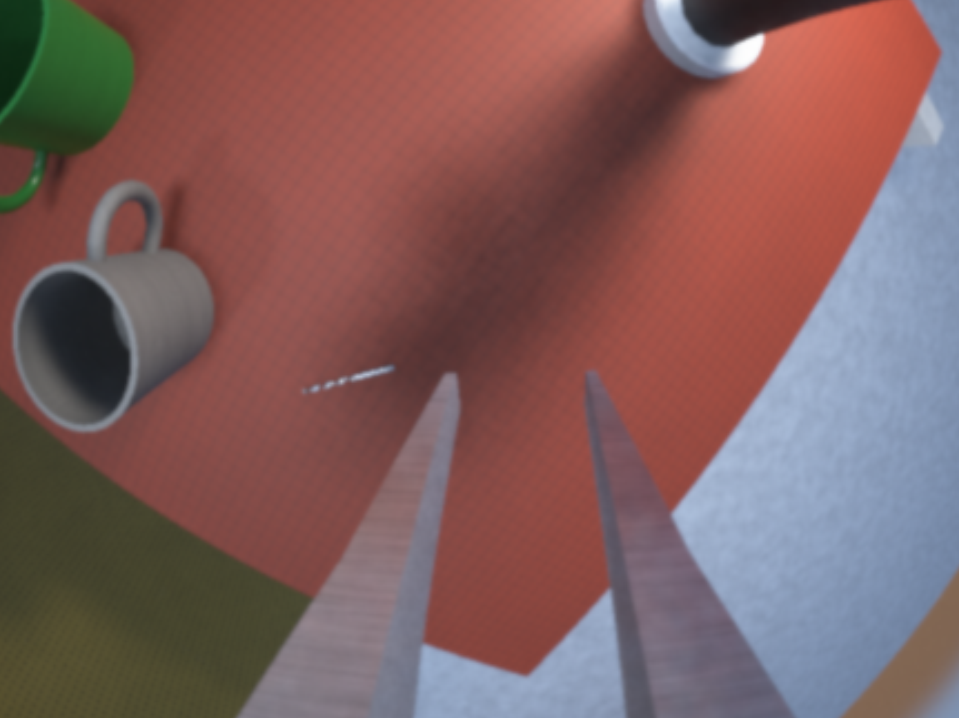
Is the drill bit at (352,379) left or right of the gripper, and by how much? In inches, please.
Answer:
Left: 4.1 in.
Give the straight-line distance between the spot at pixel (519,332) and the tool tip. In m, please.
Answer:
0.200 m.
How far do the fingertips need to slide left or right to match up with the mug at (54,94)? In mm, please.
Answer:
Left: 224 mm.
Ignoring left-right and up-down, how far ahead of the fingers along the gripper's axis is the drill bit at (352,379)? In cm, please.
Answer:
15.1 cm.
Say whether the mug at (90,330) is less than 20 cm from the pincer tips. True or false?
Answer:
False.
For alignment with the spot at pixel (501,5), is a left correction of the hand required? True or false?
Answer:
True.
